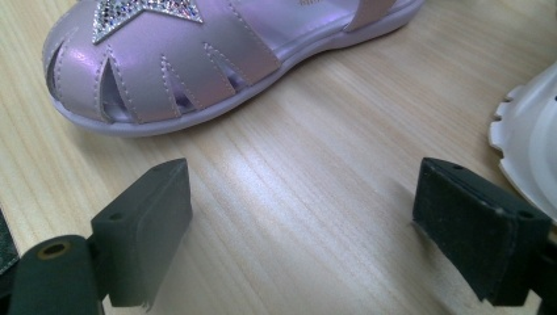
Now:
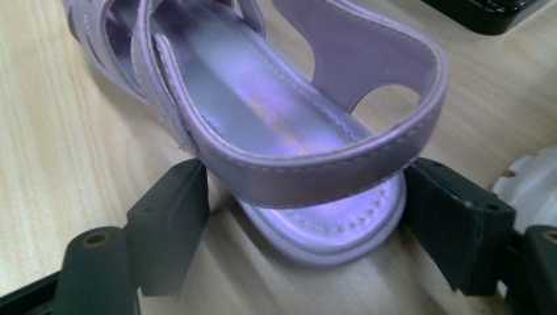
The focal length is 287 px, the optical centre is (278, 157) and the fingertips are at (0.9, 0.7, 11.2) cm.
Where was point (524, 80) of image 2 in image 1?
[509, 27]
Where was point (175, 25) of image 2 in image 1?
out of view
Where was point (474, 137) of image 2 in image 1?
[473, 75]
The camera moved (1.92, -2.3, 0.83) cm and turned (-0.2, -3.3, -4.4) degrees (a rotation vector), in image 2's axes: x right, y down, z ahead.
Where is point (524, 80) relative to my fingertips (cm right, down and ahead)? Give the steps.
Same point in image 1: (509, 27)
Lens distortion: small
Corrected for the turn = (509, 27) rotated by (0.2, 3.3, 4.4) degrees = (548, 39)
Disparity in y = 39 − 80 = -41 px
Pixels from centre = 39 − 157 = -118 px
Depth = (focal length × move down − pixels from centre × move ahead) / disparity = (287 × (-2.3) − (-118) × 0.83) / (-41) = (-660.1 − (-97.94)) / (-41) = -562.16 / (-41) = 13.7 cm
Right of the camera ≈ 11.9 cm
Down from the camera ≈ -3.7 cm
From the fingertips = (right, down, depth) − fingertips = (11.9, -3.7, 13.7) − (0.9, 0.7, 11.2) = (11.0, -4.4, 2.5) cm
Between the fingers? no
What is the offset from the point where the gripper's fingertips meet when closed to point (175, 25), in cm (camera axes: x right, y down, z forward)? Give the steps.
Same point in image 1: out of view, so can't triangulate
Depth by eye ≈ 11.0 cm
Right of the camera = (x − centre x) × depth / focal length = (175 − 278) × 11.0 / 287 = -3.9 cm
Down from the camera = (y − centre y) × depth / focal length = (25 − 157) × 11.0 / 287 = -5.1 cm
From the fingertips = (right, down, depth) − fingertips = (-3.9, -5.1, 11.0) − (0.9, 0.7, 11.2) = (-4.8, -5.8, -0.2) cm
Between the fingers? no
